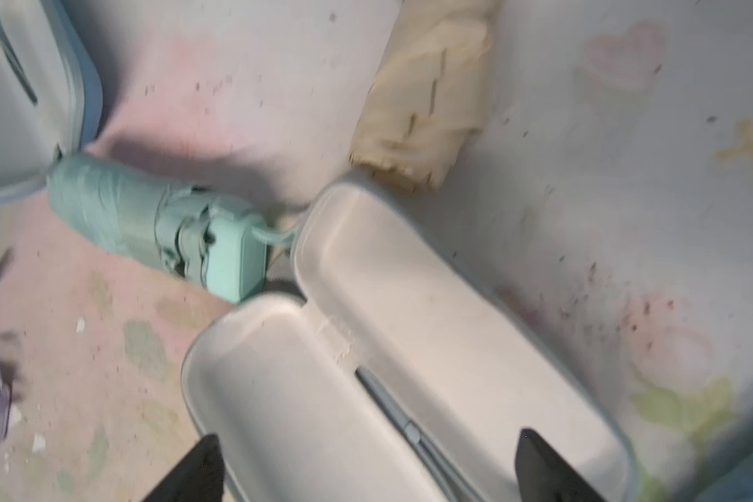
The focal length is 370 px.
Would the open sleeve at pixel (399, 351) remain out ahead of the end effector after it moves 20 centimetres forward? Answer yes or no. No.
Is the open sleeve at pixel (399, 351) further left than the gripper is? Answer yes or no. No.
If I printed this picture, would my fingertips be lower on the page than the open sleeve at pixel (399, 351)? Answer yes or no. Yes.
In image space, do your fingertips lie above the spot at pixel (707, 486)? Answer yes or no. Yes.
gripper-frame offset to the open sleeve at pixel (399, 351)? Right: 2.1 centimetres, down: 6.2 centimetres, forward: 10.0 centimetres.
